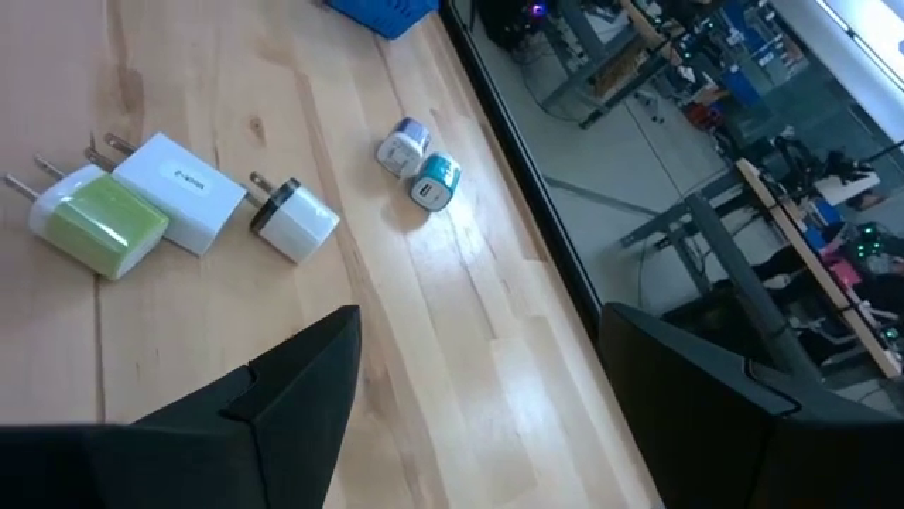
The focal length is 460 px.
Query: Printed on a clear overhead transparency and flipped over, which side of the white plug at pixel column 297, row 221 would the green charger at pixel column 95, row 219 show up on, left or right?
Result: right
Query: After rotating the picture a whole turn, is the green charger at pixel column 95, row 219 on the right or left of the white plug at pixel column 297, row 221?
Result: left
